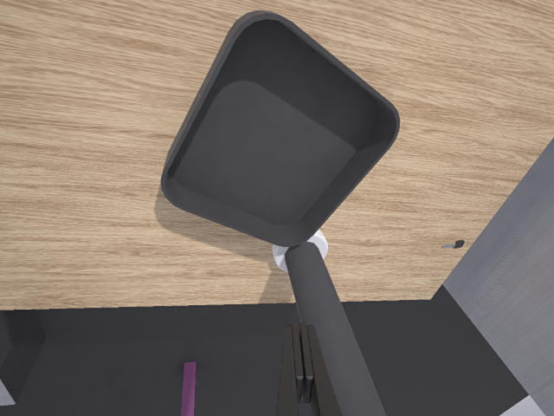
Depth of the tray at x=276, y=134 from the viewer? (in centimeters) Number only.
37.0
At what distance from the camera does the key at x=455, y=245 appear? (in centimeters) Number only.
56.8
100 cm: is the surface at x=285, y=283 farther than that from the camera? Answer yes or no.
no
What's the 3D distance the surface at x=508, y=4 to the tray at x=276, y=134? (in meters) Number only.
0.294
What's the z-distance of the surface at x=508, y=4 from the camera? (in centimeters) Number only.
33.2
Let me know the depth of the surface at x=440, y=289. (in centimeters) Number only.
209.7
